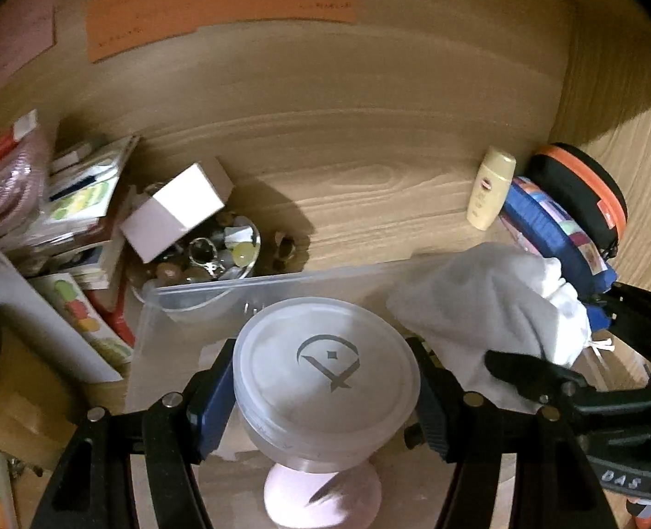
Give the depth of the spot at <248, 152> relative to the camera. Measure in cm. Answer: Estimated at 21.9cm.
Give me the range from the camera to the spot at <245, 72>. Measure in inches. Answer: About 6.8in from the camera.
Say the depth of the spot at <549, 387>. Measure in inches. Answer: I'd estimate 3.3in.
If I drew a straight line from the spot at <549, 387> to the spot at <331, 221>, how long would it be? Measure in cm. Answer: It comes to 24.9cm.
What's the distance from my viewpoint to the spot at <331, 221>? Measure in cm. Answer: I'd say 29.6cm.
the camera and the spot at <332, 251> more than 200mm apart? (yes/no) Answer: yes
